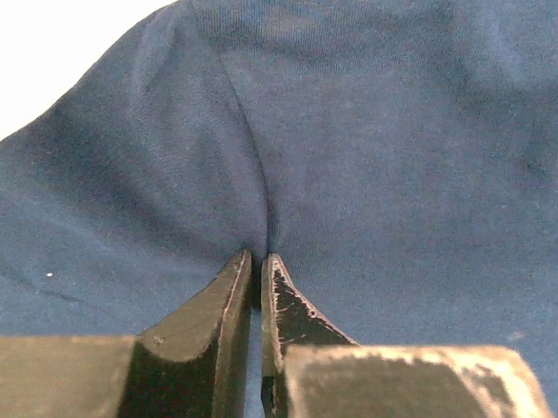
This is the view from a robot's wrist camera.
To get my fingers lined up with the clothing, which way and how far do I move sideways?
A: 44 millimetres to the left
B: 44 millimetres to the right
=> B
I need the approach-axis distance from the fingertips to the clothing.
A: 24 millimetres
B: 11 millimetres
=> A
